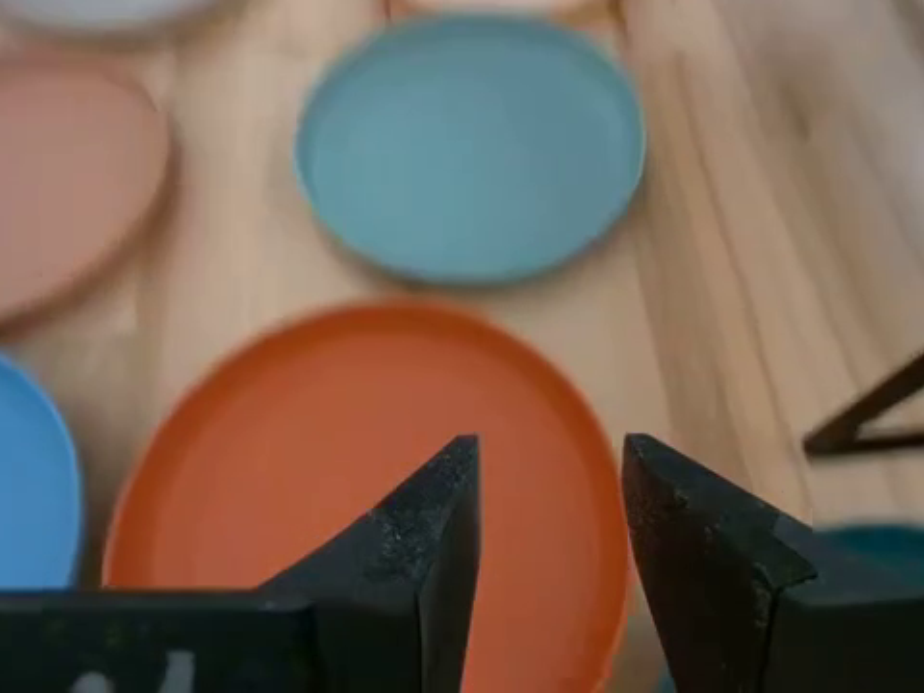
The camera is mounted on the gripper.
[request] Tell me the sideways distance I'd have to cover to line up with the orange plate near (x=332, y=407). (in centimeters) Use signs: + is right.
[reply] -8.4
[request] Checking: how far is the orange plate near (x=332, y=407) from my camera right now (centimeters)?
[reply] 27.4
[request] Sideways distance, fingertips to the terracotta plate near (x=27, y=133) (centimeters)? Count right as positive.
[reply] -28.1
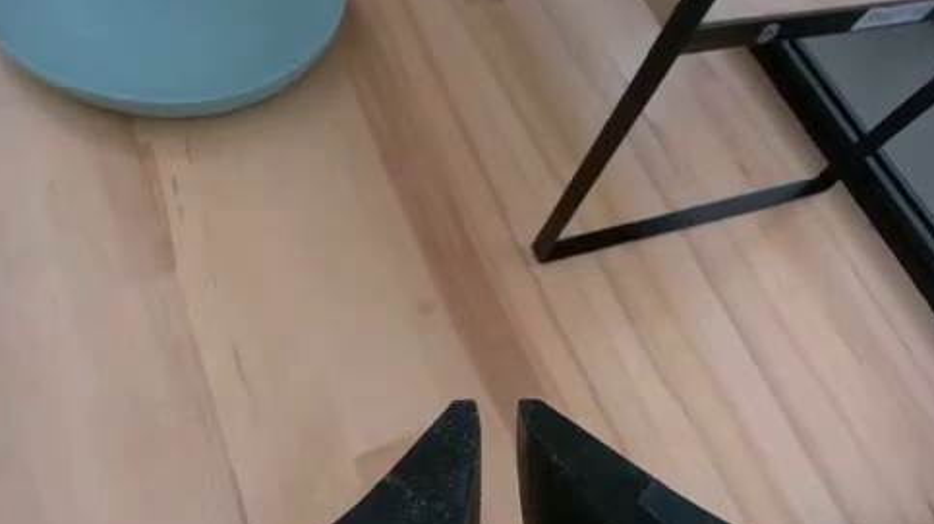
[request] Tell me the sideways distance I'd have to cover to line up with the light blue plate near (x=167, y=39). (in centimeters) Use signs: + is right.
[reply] -15.5
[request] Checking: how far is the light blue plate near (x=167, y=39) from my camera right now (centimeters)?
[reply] 32.3
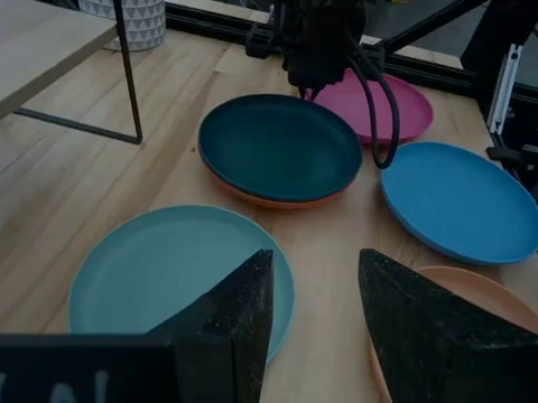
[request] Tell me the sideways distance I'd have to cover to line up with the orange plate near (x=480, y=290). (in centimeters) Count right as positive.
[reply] 19.2
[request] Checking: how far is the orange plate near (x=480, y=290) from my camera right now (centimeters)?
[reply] 38.0
